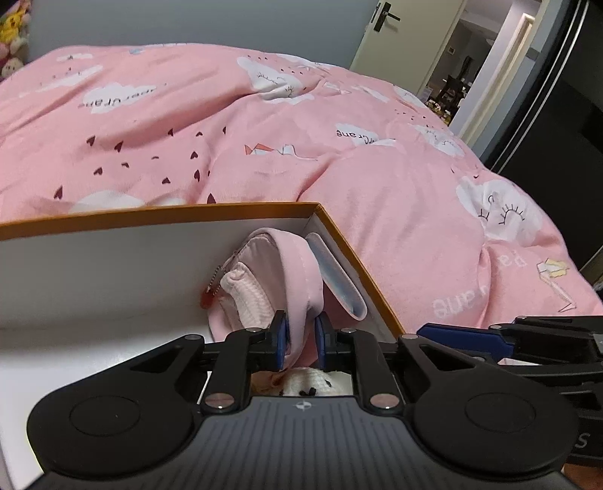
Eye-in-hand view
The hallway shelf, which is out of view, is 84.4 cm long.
The spot at (300, 270) — depth? [centimetres] Format: JSON
Answer: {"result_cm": 14.1}
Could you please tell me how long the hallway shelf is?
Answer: The hallway shelf is 84.4 cm long.
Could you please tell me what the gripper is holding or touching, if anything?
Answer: A soft pink fabric item.
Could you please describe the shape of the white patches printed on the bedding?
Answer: Many of the white patches are shaped like puffy clouds.
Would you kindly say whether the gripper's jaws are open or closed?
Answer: The gripper is partly open, with a small gap between its jaws.
